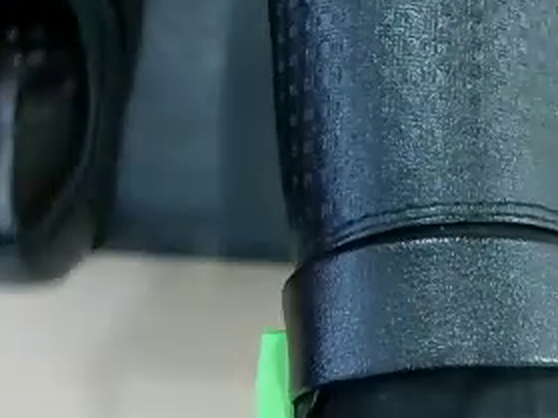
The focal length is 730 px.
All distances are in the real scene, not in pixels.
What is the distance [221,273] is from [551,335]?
0.312 metres

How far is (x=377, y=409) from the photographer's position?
0.345 ft

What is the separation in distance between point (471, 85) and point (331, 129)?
0.97 inches

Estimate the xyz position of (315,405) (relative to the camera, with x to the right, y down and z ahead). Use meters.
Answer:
(0.006, 0.031, 0.113)

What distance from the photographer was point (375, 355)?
4.19 inches

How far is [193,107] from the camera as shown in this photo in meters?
0.339

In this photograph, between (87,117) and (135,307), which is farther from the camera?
(135,307)

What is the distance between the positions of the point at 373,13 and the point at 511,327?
57mm

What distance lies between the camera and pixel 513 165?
4.44 inches

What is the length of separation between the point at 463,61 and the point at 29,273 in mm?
192

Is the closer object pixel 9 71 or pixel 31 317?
pixel 9 71

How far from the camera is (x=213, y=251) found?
0.344 m

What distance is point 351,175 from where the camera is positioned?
0.118m

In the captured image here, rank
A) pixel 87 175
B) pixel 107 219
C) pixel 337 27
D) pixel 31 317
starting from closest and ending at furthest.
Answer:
pixel 337 27 → pixel 87 175 → pixel 107 219 → pixel 31 317

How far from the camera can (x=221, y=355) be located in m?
0.401

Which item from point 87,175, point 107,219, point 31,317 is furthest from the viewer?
point 31,317

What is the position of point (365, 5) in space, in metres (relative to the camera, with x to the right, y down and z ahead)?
(0.015, -0.035, 0.122)

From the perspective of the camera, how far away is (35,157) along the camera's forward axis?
0.854ft

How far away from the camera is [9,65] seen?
0.870 ft

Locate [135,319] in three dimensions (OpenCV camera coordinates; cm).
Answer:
(-8.1, 6.2, 40.0)

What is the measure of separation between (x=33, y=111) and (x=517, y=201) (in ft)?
0.670

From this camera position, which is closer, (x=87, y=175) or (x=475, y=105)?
(x=475, y=105)

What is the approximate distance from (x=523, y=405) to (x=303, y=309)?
3.9 centimetres
